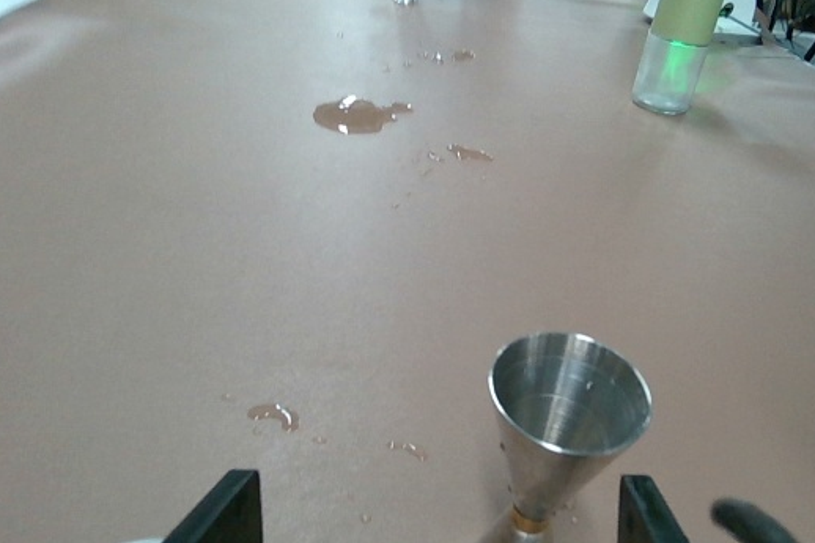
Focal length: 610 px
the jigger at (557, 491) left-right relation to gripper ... Right
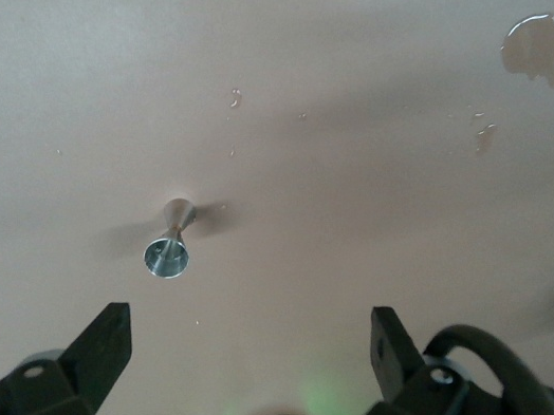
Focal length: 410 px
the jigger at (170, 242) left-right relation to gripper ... Left
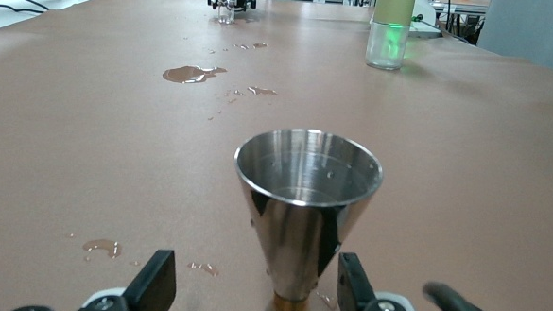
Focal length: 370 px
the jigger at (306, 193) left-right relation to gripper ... Right
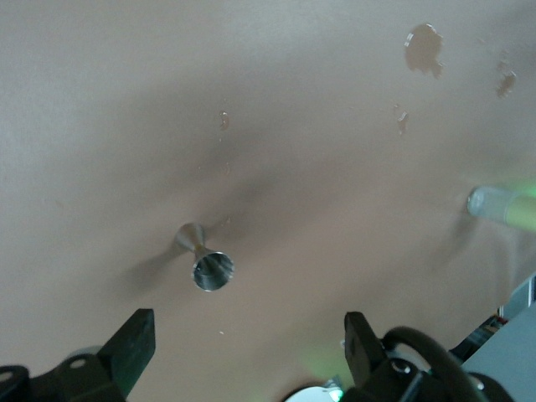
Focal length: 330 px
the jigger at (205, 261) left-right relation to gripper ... Left
